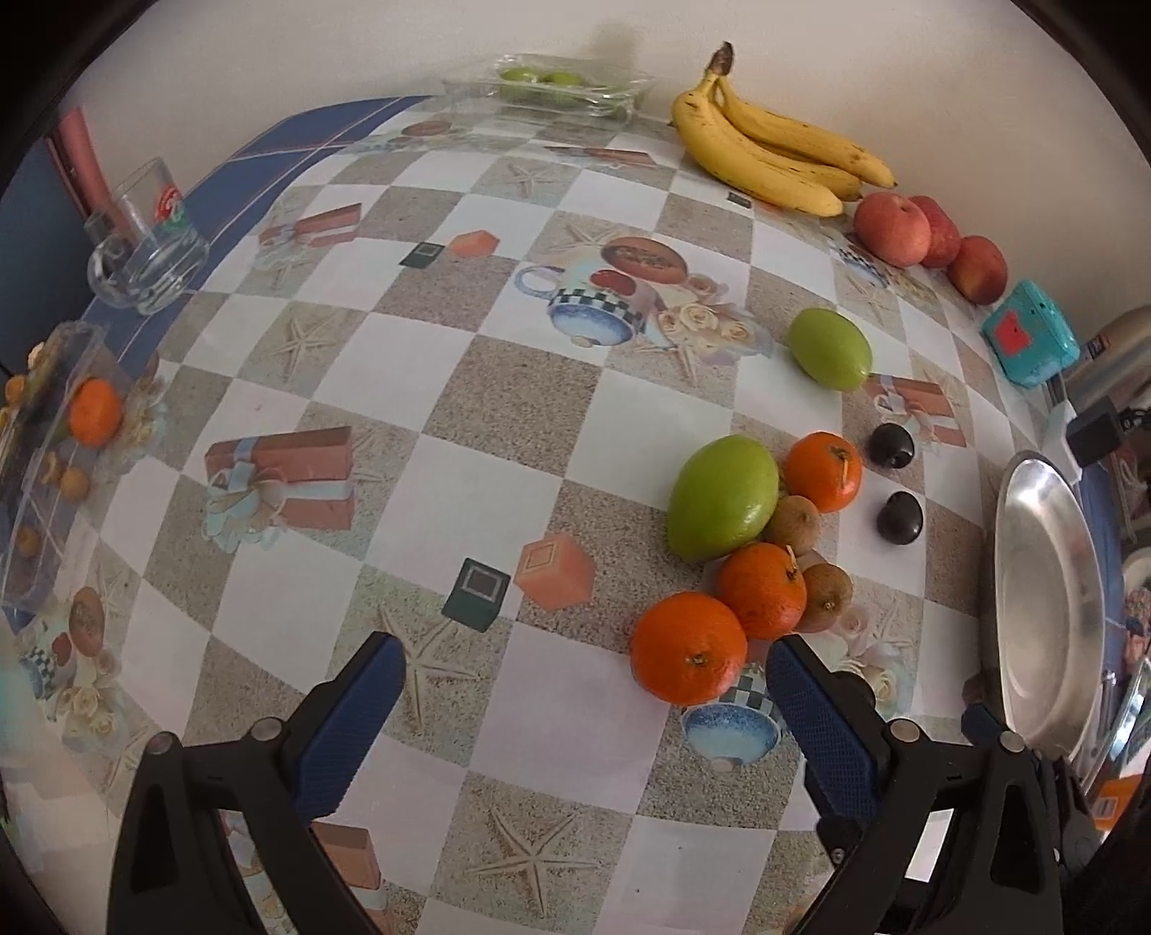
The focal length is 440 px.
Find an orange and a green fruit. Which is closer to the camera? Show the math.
Orange: pixel (689, 644), depth ≈ 13.2 cm
Green fruit: pixel (725, 495), depth ≈ 15.2 cm
Comparison: 13.2 < 15.2
Closer: orange
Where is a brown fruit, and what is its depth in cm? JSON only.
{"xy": [829, 585], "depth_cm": 15.4}
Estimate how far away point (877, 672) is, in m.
0.165
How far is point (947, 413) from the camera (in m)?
0.225
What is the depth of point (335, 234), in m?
0.226
